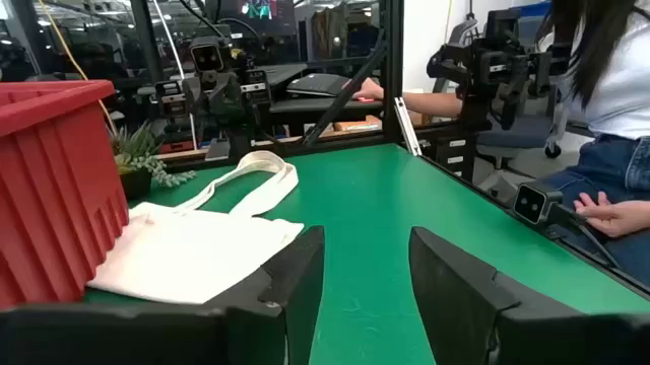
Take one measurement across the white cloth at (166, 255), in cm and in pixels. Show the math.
True size ≈ 25.3 cm
Edge pixels: (98, 287), (276, 205)
Apparent size = sqrt((276 - 98)^2 + (287 - 205)^2) = 196 px
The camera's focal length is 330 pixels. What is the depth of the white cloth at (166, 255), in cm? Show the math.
Distance = focal length * true size / apparent size = 330 * 25.3 / 196 = 42.6 cm
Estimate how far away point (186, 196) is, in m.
0.590
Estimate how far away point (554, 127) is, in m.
2.105
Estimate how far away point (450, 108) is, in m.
0.903
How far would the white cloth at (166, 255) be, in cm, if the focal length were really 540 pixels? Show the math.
Distance = focal length * true size / apparent size = 540 * 25.3 / 196 = 69.7 cm
